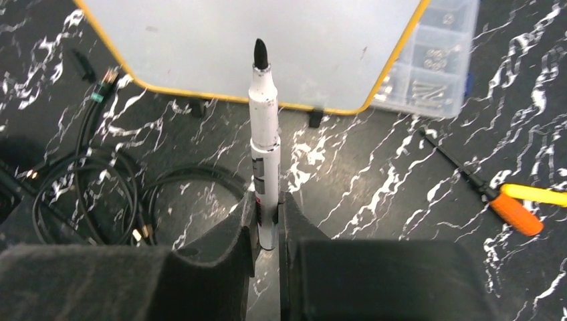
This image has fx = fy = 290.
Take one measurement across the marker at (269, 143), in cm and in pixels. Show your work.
True size ≈ 1.0 cm
Edges: (251, 145), (280, 143)
Size in pixels = sqrt((280 - 251)^2 + (145 - 143)^2) = 29 px
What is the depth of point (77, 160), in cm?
36.5
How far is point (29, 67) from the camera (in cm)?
37.5
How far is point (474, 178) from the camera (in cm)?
36.8
